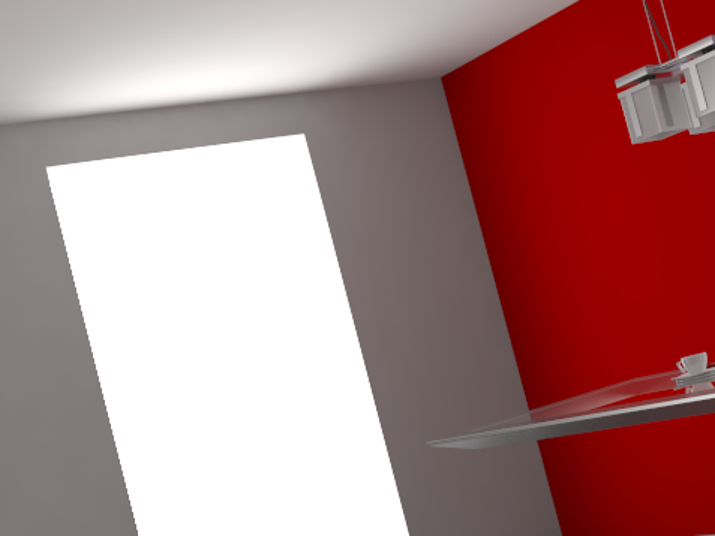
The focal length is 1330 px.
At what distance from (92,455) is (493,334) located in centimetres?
222

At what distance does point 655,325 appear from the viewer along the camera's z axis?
233 inches

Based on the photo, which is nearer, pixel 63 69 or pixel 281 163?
pixel 63 69

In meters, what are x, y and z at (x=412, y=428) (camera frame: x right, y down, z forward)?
(0.27, 0.77, 6.34)

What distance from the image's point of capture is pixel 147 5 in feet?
14.8

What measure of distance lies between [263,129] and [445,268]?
1.17m

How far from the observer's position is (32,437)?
536cm

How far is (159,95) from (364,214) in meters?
1.23

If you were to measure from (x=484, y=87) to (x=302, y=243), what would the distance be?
1191 millimetres

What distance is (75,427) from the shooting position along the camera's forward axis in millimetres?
5465

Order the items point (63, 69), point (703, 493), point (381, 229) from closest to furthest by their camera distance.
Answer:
point (63, 69)
point (703, 493)
point (381, 229)

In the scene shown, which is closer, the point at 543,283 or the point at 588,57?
the point at 588,57

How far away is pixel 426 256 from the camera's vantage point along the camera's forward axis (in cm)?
660

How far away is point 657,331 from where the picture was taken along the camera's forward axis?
593 cm

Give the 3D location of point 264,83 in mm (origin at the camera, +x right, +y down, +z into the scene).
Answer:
(-417, -831, 6027)

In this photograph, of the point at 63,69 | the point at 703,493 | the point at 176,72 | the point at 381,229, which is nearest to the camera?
the point at 63,69

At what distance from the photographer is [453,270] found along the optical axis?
21.9 feet

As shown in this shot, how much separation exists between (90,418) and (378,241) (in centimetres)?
171

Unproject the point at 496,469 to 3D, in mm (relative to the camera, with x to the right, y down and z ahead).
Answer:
(693, 1003, 6560)

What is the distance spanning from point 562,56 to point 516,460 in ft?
6.60

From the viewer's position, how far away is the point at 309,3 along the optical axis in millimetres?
4979

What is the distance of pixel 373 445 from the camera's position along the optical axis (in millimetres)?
6326
